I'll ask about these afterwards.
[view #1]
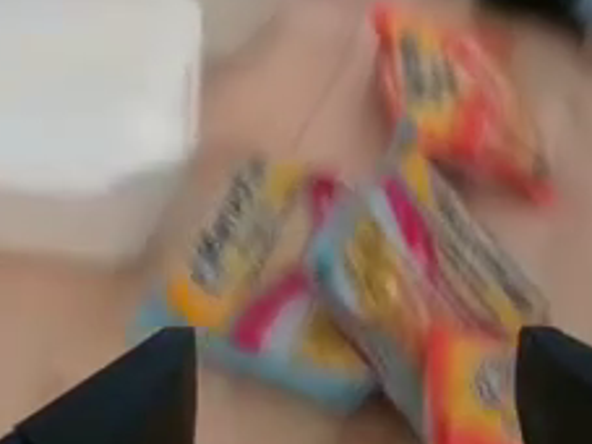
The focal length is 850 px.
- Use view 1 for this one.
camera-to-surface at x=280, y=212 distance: 42.9 cm
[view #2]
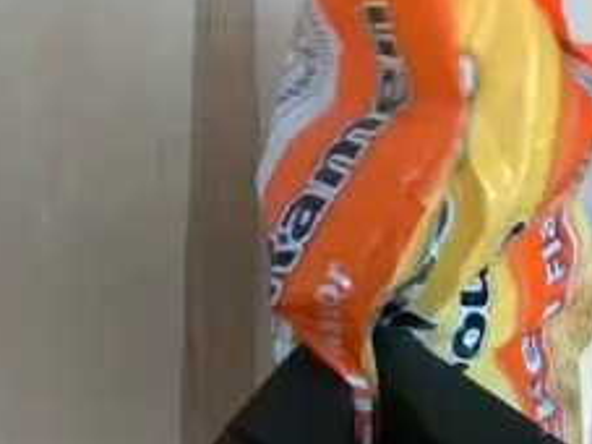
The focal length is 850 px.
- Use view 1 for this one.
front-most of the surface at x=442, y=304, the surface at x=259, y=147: the surface at x=442, y=304
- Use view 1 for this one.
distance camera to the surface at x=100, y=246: 40.3 cm
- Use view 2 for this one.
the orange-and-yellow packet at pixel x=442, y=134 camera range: 9.4 cm
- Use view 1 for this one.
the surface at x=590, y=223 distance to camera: 53.8 cm
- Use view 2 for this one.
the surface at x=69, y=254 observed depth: 13.1 cm
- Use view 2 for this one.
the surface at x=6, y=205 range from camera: 12.4 cm
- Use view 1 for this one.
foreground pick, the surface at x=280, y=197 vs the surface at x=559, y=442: the surface at x=559, y=442
